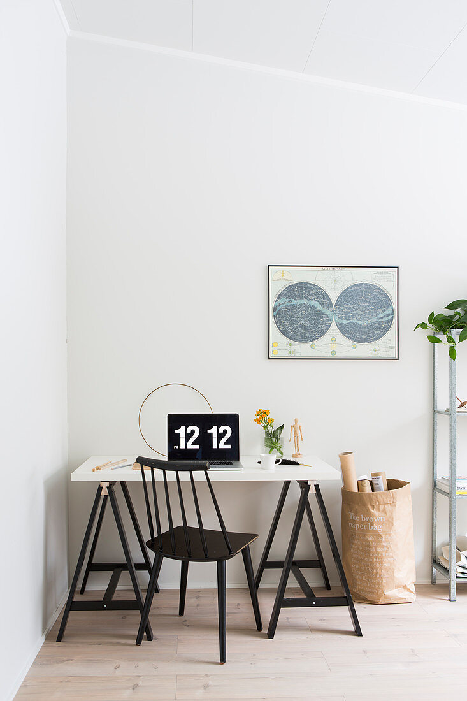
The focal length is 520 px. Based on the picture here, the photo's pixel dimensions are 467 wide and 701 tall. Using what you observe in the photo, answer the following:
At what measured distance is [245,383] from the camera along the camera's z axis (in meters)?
2.85

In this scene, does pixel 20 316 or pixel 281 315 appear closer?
pixel 20 316

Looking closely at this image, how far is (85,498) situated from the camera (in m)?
2.79

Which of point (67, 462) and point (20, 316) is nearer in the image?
point (20, 316)

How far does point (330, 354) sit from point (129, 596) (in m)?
1.66

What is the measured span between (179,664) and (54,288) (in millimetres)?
1768

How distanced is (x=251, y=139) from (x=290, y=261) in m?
0.71

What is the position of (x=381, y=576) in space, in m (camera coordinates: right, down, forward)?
(0.74, 1.12, 2.58)

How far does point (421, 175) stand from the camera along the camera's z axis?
295 centimetres

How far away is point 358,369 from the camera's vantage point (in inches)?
114

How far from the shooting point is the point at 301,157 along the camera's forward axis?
2904mm

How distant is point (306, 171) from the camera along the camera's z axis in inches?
114

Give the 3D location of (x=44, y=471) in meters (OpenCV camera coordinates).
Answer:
(-0.86, 0.55, 2.35)

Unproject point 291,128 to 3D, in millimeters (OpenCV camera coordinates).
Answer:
(324, -1241, 2902)

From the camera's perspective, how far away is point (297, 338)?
9.39 feet

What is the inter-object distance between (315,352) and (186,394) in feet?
2.43

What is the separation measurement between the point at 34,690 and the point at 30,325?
4.57ft

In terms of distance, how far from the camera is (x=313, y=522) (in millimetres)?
2693

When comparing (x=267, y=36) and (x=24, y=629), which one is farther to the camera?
(x=267, y=36)

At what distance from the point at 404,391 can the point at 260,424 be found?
33.5 inches

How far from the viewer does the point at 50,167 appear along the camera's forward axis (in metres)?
2.49
